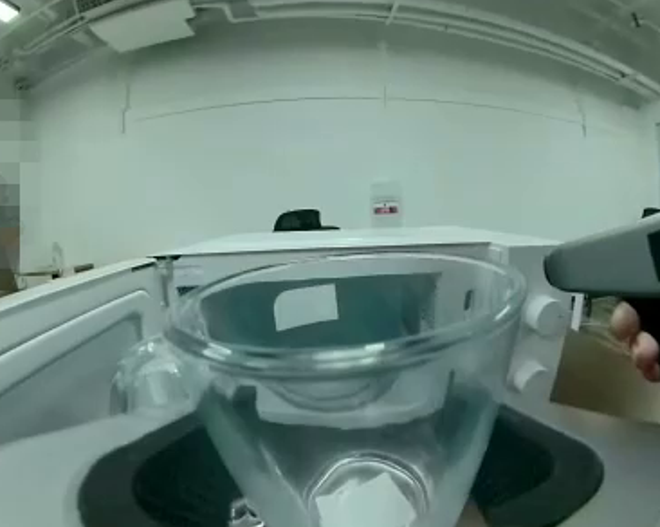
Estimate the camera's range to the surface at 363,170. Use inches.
It's roughly 93.2 inches from the lens.
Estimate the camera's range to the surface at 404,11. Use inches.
It's roughly 67.5 inches from the lens.
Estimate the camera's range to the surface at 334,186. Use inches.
It's roughly 94.1 inches from the lens.
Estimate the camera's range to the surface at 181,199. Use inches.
It's roughly 94.3 inches from the lens.
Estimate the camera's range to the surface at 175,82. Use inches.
It's roughly 87.0 inches from the lens.
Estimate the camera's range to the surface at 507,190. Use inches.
It's roughly 94.6 inches from the lens.
